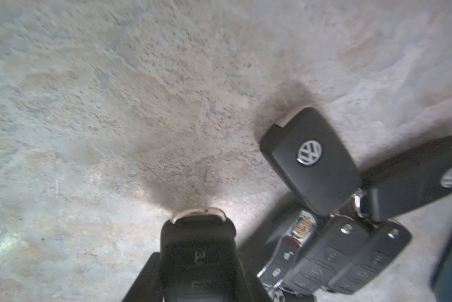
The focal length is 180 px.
* **the black car key located at (302,148) length estimate (centimetres):** 6
* **the black car key located at (302,148) camera range (centimetres):** 9
